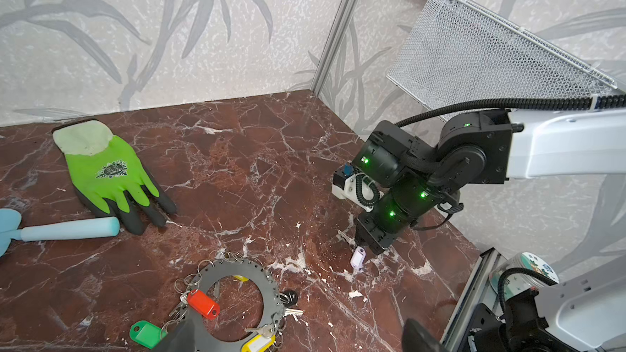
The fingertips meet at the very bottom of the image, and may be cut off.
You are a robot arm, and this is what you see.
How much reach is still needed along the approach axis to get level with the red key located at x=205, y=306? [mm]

173 mm ahead.

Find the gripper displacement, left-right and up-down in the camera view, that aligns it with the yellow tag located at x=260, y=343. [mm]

Correction is 48 mm to the left and 220 mm down.

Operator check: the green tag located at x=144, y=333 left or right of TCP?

Easy: left.

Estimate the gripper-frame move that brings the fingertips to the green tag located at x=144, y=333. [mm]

In the end effector's own frame, reaching the green tag located at x=144, y=333 takes a move of 188 mm to the left, 184 mm down and 135 mm forward.

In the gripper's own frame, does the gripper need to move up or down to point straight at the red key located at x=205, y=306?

To aim directly at the red key located at x=205, y=306, the end effector must shift, in its own frame, down.

